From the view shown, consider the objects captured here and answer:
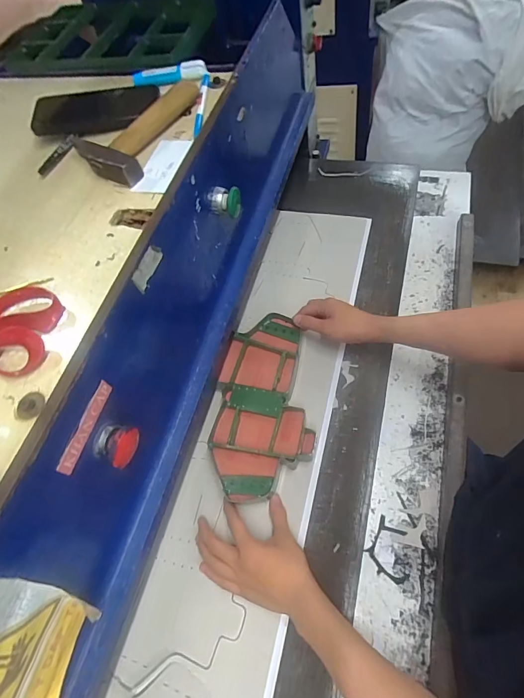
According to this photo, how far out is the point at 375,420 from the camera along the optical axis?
589 millimetres

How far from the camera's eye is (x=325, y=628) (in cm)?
40.1

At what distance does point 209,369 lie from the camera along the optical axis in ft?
1.744

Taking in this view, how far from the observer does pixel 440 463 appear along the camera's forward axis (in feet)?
1.858

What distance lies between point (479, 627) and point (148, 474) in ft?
1.161

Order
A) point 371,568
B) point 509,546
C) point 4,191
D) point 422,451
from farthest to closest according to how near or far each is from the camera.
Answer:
point 422,451, point 371,568, point 4,191, point 509,546

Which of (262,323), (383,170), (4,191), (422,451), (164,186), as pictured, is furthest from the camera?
(383,170)

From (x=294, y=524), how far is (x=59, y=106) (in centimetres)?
63.2

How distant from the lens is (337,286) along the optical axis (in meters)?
0.722

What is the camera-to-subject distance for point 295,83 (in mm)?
810

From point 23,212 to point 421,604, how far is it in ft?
2.205

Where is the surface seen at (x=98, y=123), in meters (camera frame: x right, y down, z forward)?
(-0.213, -0.294, 0.505)

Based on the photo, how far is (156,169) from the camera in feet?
1.440

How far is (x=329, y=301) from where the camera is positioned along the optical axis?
0.622m

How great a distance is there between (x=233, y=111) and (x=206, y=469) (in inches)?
19.69

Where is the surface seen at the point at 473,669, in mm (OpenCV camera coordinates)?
(184, 280, 338)

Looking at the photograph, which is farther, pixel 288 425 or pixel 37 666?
pixel 288 425

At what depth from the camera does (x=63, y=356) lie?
0.334 metres

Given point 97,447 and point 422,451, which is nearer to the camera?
point 97,447

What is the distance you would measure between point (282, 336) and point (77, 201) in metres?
0.353

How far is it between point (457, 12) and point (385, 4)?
0.293 metres

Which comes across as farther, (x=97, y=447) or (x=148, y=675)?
(x=148, y=675)

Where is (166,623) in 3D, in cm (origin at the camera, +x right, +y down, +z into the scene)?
(-12.1, 34.7, 49.0)
